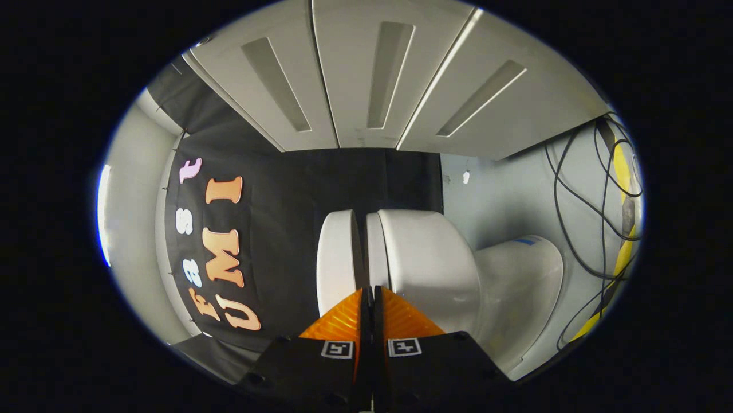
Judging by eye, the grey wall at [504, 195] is 46.3 cm from the camera.
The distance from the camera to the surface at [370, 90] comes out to 17.7 cm.
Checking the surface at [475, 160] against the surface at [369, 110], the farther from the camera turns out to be the surface at [475, 160].
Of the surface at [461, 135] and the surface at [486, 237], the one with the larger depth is the surface at [486, 237].
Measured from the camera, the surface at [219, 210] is 83.3 cm away.
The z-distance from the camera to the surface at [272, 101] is 17.2 cm.
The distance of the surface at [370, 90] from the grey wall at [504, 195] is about 50.1 cm.
